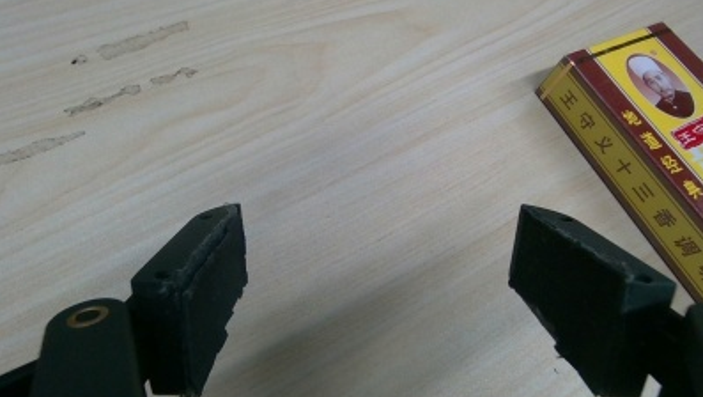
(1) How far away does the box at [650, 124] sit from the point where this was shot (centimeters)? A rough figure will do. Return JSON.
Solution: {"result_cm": 15}
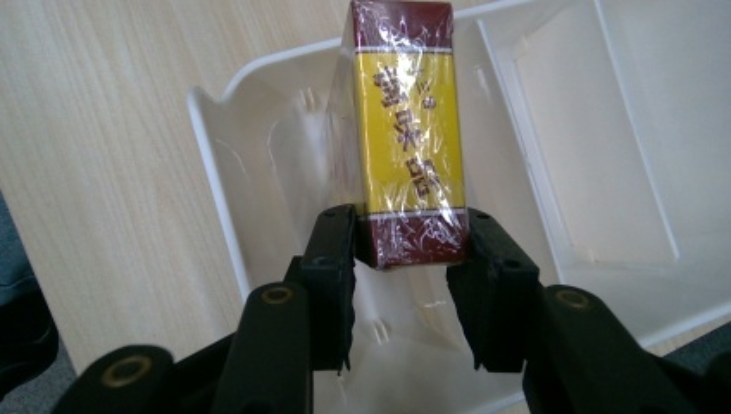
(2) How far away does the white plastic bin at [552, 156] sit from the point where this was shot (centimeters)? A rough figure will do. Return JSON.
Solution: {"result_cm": 22}
